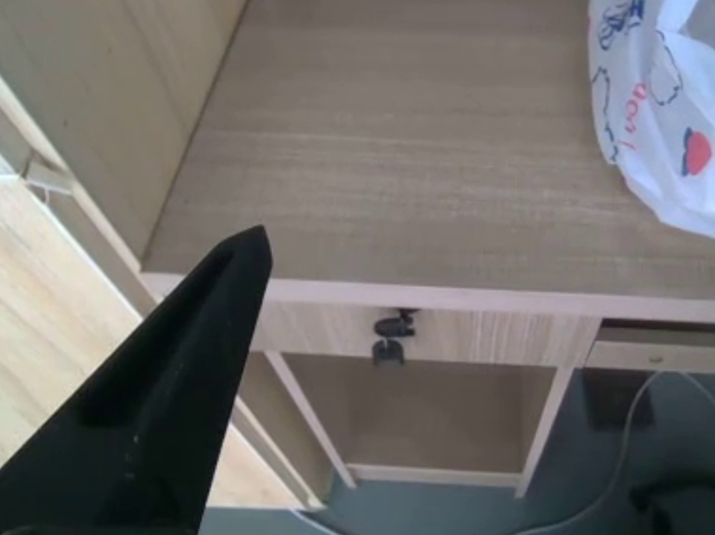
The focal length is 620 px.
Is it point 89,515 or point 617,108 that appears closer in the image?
point 89,515

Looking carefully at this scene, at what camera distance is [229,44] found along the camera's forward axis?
55.8 cm

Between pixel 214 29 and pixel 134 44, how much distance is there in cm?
12.4

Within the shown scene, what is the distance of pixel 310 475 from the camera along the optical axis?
908 millimetres

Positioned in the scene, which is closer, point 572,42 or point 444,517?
point 572,42

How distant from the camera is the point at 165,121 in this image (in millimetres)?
460

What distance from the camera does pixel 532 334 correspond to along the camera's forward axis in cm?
46.8

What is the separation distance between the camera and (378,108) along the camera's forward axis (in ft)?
1.633

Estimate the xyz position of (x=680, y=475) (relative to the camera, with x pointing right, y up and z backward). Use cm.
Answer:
(53.0, -34.5, -95.6)

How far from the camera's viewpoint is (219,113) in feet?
1.675

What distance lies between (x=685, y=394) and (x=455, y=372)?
42.2 centimetres

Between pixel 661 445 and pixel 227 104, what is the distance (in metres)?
0.885

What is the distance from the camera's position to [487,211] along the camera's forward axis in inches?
16.90

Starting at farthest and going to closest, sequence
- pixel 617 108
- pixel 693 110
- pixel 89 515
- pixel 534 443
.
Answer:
pixel 534 443 > pixel 617 108 > pixel 693 110 > pixel 89 515

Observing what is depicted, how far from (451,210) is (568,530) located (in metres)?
0.733

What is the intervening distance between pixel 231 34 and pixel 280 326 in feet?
0.852

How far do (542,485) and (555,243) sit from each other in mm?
706

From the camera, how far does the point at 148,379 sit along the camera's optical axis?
0.323 ft

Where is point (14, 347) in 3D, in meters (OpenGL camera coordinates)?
(-0.260, -0.062, -0.522)

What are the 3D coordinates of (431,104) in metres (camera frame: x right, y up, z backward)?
(0.060, 0.130, -0.495)

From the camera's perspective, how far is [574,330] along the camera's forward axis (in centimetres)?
45.6

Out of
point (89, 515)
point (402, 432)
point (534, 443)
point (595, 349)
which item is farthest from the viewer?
point (402, 432)
